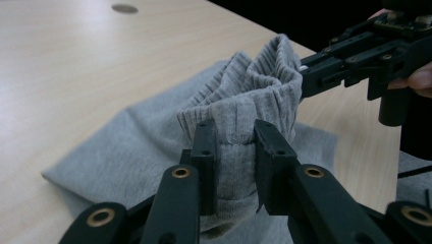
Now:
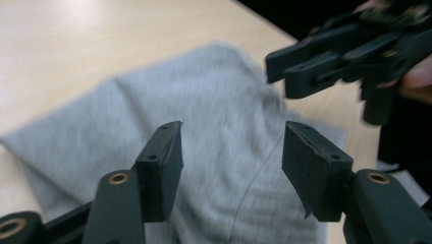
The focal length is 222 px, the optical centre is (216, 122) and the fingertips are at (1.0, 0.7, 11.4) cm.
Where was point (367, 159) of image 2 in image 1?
[388, 160]
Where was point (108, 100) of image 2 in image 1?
[123, 127]
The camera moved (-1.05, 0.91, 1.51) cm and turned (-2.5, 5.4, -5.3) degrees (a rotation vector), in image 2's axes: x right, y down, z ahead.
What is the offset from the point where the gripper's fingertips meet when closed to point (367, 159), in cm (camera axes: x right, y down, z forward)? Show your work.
Match in image 1: (388, 160)
Lens distortion: small
With the camera's turn undone = (388, 160) rotated by (2.5, -5.4, 5.3) degrees = (352, 162)
Parallax in x = 352 − 367 = -15 px
Pixels from centre = 352 − 216 = 136 px
Depth = (focal length × move right − pixels from centre × move ahead) / parallax = (222 × (-1.05) − 136 × 1.51) / (-15) = (-233.1 − 205.36) / (-15) = -438.46 / (-15) = 29.2 cm
Right of the camera ≈ 20.1 cm
Down from the camera ≈ 4.9 cm
Offset = (right, down, depth) − fingertips = (20.1, 4.9, 29.2) − (1.0, 0.7, 11.4) = (19.1, 4.2, 17.8) cm
Between the fingers? no
